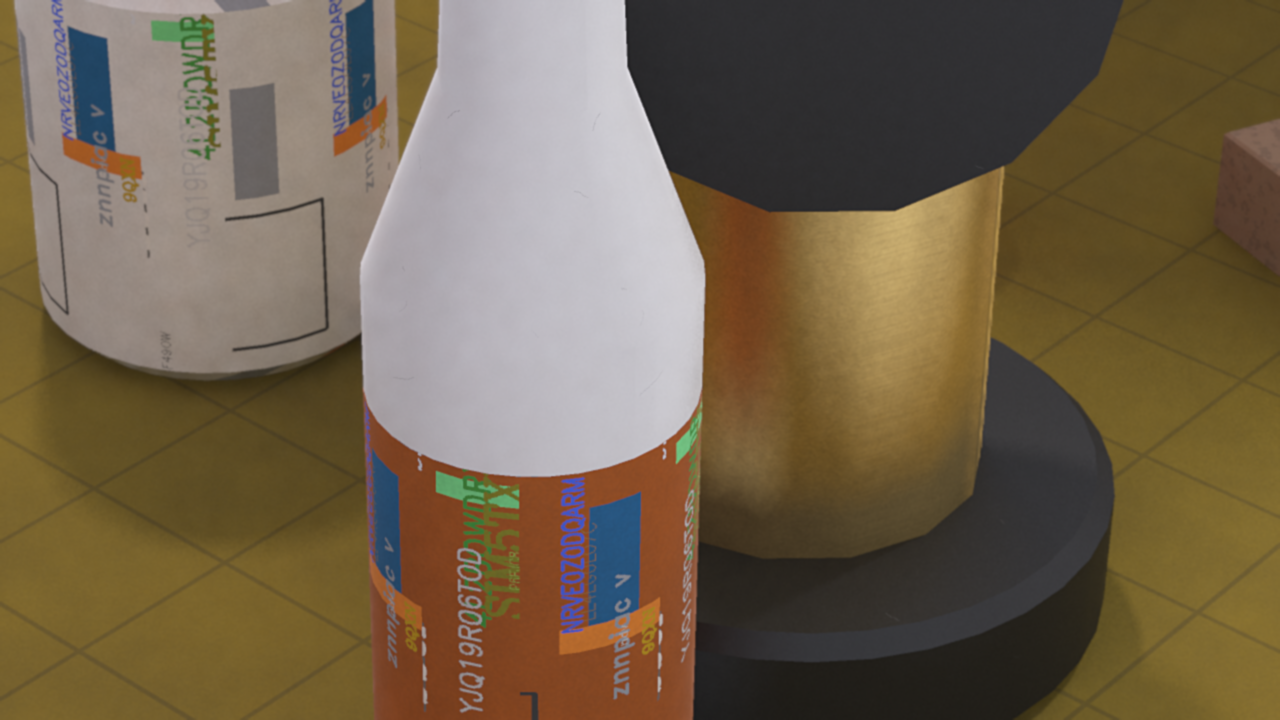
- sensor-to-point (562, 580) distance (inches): 24
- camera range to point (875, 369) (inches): 27
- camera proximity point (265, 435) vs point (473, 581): point (473, 581)
